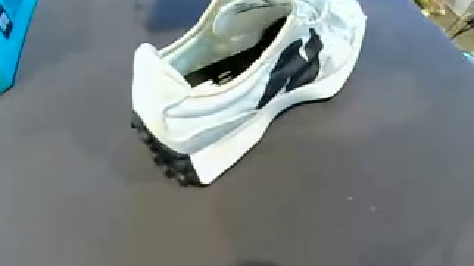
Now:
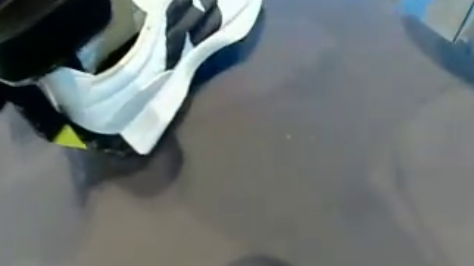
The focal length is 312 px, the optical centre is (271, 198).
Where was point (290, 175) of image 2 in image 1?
[336, 239]
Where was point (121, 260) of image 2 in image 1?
[135, 261]
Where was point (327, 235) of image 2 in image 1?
out of view
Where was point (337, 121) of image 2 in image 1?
[401, 197]
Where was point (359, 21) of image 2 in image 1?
[454, 94]
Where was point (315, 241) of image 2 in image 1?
out of view
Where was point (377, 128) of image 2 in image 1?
[437, 218]
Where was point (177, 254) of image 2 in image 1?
out of view
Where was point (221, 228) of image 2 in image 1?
out of view
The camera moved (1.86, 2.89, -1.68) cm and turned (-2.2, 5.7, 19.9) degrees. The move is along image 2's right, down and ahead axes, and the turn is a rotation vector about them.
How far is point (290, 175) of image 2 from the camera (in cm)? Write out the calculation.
Match in image 1: (336, 239)
Lens distortion: small
Without the rotation = (336, 239) rotated by (2.2, -5.7, -19.9) degrees = (312, 208)
Parallax in y = 208 - 175 = 33 px
Pixels from centre = 208 - 198 = 10 px
Depth = (focal length · move down - pixels from centre · move ahead) / parallax = (312 · 2.89 - 10 · (-1.68)) / 33 = (901.68 - (-16.8)) / 33 = 918.48 / 33 = 27.8 cm
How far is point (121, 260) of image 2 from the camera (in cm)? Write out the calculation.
Match in image 1: (135, 261)
Lens distortion: too large to triangulate
Estimated depth ≈ 25.0 cm
